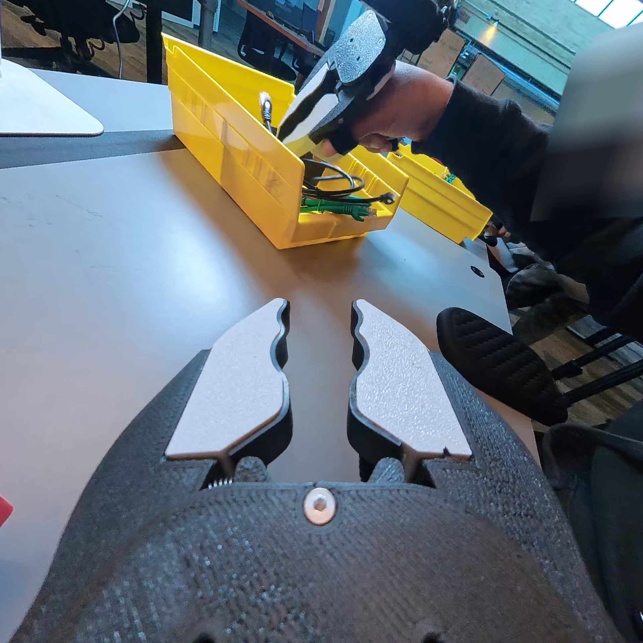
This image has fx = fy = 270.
Looking at this photo, what's the depth of the spot at pixel (x=517, y=281)?
Answer:
886 mm.
Need to know the nearer one: the spot at pixel (x=599, y=484) or the spot at pixel (x=237, y=424).
Answer:
The spot at pixel (x=237, y=424).
ok so the spot at pixel (x=228, y=48) and the spot at pixel (x=135, y=341), which one is further away from the camera in this shot
Answer:
The spot at pixel (x=228, y=48).
Of the spot at pixel (x=44, y=280) and the spot at pixel (x=499, y=17), which is a longer way from the camera?
Answer:
The spot at pixel (x=499, y=17).
Find the distance between the spot at pixel (x=499, y=17) and the spot at pixel (x=135, y=341).
Answer:
7215 mm.
How far are the spot at pixel (x=237, y=424) and the spot at pixel (x=228, y=48) from each other?
Answer:
6205 mm.
